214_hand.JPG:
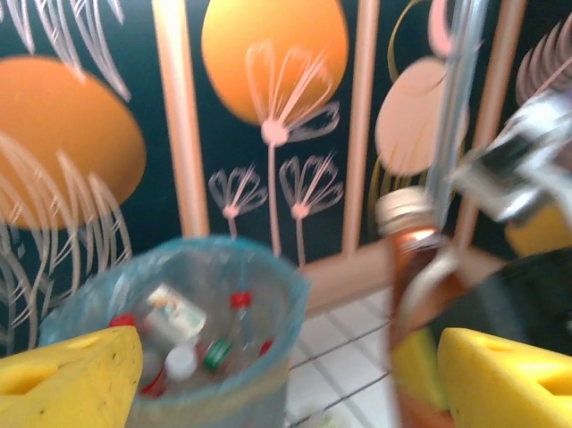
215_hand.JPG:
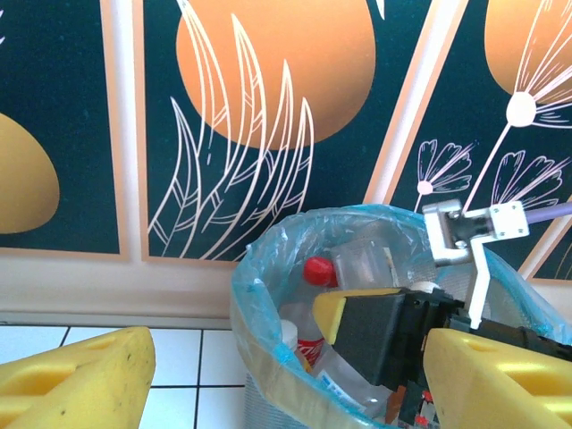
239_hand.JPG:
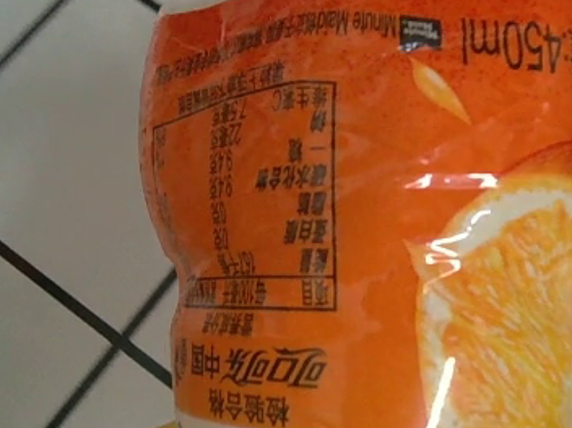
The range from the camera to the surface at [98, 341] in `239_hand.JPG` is 0.21 metres.
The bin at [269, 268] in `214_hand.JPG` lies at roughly 0.46 metres from the camera.
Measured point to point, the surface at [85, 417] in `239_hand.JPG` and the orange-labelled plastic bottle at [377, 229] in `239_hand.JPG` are 0.17 metres apart.
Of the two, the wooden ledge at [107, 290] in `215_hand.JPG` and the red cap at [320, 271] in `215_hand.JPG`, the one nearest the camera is the red cap.
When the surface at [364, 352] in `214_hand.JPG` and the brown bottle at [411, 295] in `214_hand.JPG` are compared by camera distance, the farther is the surface at [364, 352] in `214_hand.JPG`.
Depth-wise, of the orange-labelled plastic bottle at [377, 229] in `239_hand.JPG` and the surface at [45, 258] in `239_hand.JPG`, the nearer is the orange-labelled plastic bottle at [377, 229] in `239_hand.JPG`.
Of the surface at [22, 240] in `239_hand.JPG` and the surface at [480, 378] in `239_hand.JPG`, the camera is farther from the surface at [22, 240] in `239_hand.JPG`.
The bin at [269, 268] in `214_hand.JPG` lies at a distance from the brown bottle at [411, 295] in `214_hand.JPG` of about 0.28 metres.
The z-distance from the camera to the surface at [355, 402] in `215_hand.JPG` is 0.21 metres.
